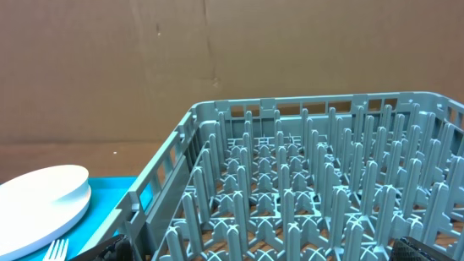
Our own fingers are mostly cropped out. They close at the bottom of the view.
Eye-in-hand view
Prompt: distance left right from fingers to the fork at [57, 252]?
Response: The side-to-side move that centers the gripper on the fork at [57, 252] is 24.9 centimeters to the left.

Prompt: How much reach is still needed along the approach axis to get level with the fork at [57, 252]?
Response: The fingertips would draw even with the fork at [57, 252] after a forward move of 17.3 centimeters.

